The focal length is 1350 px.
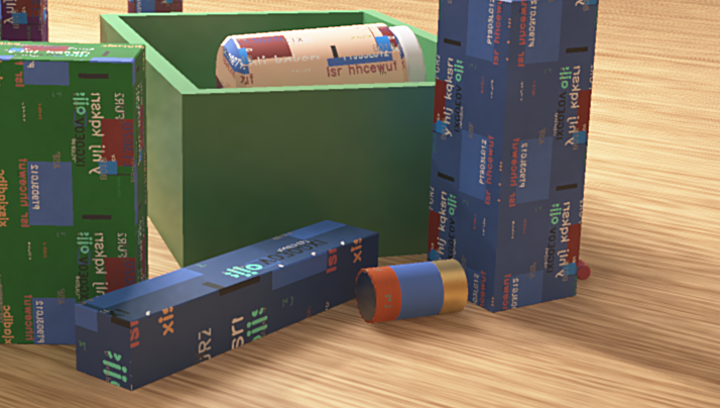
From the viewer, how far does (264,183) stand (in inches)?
35.48

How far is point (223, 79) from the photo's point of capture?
1026mm

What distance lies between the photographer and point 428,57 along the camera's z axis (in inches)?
44.36

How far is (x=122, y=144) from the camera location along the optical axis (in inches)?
29.01

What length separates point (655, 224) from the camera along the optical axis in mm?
1043

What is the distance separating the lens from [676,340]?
0.81 meters

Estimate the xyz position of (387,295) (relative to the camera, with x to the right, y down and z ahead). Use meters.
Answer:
(0.016, 0.054, 0.802)

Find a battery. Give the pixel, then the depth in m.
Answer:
(410,291), 0.808 m

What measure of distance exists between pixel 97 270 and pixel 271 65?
0.28m

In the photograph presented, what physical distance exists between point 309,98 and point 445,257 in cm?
13.8

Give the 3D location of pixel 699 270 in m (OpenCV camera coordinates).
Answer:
(0.234, 0.046, 0.937)

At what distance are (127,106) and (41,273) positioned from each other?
108mm

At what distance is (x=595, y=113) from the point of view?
1.45m

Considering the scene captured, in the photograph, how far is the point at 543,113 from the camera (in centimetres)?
82.2

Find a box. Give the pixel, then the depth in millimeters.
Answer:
(219, 303), 751 millimeters

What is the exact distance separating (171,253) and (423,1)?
147.7 cm
